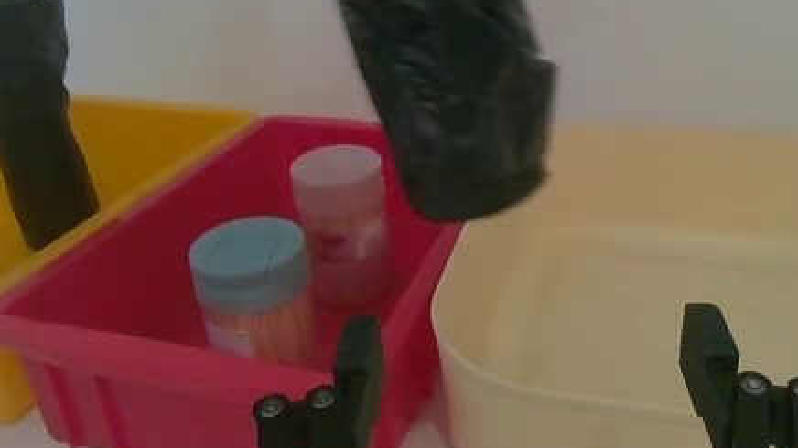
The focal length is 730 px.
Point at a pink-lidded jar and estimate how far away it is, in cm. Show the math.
Position in the image: (337, 178)
Endpoints: (333, 147), (355, 303)
Span in the image = sqrt((355 - 333)**2 + (303 - 147)**2) = 158 px
Real span ~ 9.0 cm
Depth = focal length * real span / span in the image = 730 * 9.0 / 158 = 41.6 cm
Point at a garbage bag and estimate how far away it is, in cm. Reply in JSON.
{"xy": [8, 35], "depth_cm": 40.7}
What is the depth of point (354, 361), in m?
0.152
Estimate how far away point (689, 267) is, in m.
0.455
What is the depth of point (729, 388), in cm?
14.8
